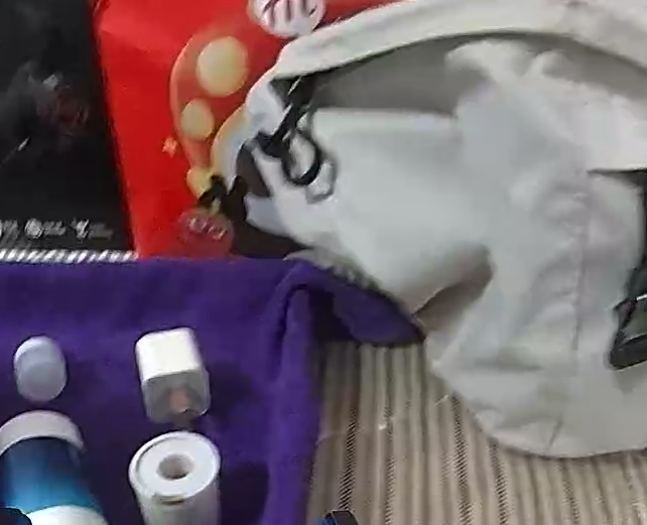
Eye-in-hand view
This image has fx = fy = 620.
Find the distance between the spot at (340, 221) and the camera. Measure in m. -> 0.239 m
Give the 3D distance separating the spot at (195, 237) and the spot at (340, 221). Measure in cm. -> 13.7 cm
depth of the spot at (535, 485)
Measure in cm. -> 23.5 cm
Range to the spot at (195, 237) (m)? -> 0.351 m
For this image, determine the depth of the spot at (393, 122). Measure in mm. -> 238 mm
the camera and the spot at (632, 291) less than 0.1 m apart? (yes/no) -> no
